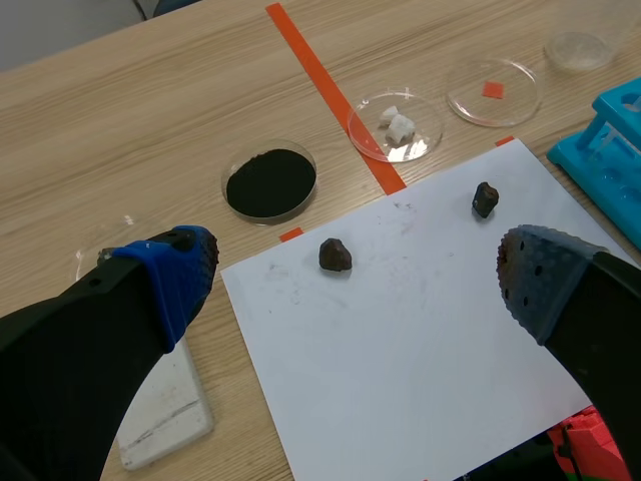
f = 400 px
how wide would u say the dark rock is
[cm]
2.6

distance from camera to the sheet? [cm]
29.0

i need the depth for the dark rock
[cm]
31.3

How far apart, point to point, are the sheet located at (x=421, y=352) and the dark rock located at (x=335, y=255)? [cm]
9.8

